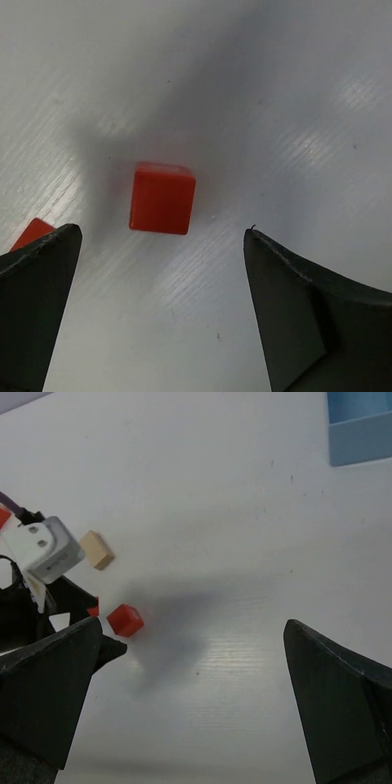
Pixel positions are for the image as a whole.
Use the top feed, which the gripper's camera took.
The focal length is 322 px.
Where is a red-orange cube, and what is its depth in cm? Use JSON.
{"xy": [162, 197], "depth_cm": 15.2}
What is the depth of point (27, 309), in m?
0.099
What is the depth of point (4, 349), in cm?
8.6
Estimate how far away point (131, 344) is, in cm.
20.6
